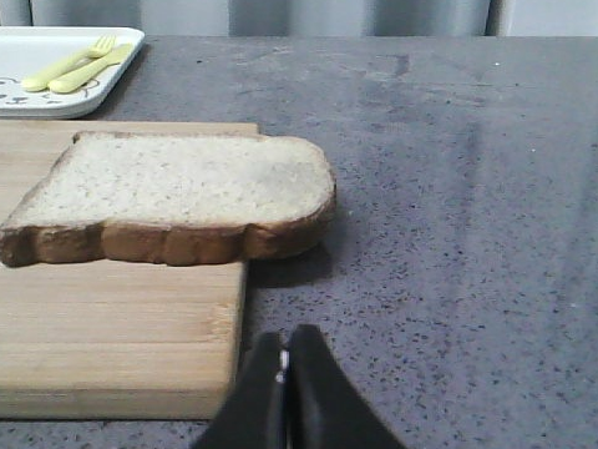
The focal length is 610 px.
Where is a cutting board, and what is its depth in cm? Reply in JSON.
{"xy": [39, 322], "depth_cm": 22.4}
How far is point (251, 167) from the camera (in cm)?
30.3
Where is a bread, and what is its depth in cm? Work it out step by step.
Location: (167, 197)
Edge pixels: (21, 199), (334, 199)
Apparent size = 334 - 21 = 313 px
Physical size: about 13.8 cm
Depth = focal length * physical size / apparent size = 610 * 13.8 / 313 = 26.9 cm
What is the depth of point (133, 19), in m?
0.73
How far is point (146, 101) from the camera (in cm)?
49.7
